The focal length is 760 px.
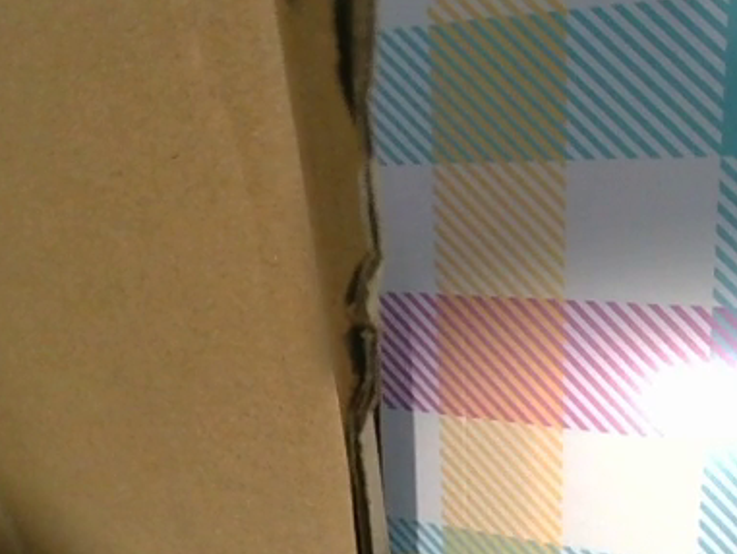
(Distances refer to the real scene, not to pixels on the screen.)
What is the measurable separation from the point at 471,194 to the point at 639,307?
127 mm

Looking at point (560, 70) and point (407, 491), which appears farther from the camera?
point (407, 491)

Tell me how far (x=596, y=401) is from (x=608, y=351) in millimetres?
35

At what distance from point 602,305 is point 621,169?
8.4 centimetres

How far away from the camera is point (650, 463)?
481mm

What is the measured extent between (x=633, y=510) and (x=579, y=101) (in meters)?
0.264

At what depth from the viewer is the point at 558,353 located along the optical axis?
1.624 ft

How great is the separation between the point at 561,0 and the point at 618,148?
9.2 cm

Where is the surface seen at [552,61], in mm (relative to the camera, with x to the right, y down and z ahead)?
(111, -129, 463)

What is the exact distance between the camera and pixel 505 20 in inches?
18.52

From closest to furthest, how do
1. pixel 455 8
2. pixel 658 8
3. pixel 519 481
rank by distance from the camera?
1. pixel 658 8
2. pixel 455 8
3. pixel 519 481

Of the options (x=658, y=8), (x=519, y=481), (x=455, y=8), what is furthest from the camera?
(x=519, y=481)

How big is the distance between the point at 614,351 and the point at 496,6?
0.740 ft

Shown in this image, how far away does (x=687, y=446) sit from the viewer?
469mm

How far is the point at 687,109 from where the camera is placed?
1.431ft

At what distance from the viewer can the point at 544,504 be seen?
518 mm

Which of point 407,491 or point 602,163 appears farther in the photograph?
point 407,491

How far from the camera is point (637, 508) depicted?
49.0cm

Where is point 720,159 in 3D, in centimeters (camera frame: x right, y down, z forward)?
(20.0, -6.6, 43.3)

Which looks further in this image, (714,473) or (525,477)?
(525,477)

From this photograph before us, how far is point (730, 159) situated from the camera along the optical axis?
43.1 cm

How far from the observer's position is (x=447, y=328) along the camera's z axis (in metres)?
0.525

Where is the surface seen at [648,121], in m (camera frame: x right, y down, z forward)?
(0.163, -0.090, 0.446)
